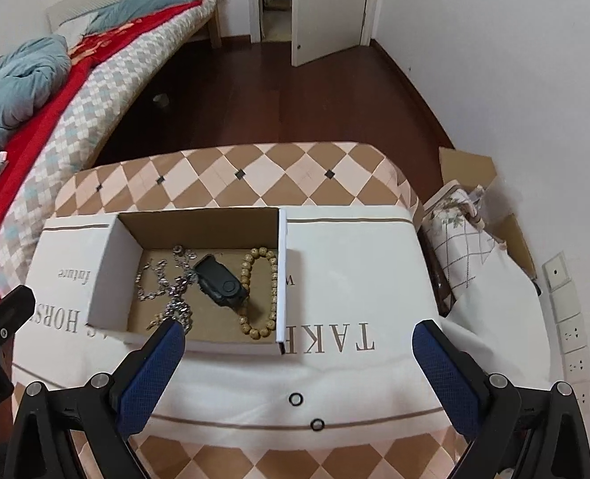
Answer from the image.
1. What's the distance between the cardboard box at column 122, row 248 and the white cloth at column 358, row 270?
approximately 260 millimetres
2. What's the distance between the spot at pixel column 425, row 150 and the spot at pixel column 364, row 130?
approximately 290 millimetres
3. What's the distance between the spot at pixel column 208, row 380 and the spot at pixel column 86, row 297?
approximately 193 millimetres
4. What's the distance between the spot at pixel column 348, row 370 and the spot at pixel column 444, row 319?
approximately 454 millimetres
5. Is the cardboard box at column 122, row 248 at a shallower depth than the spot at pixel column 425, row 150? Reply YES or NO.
YES
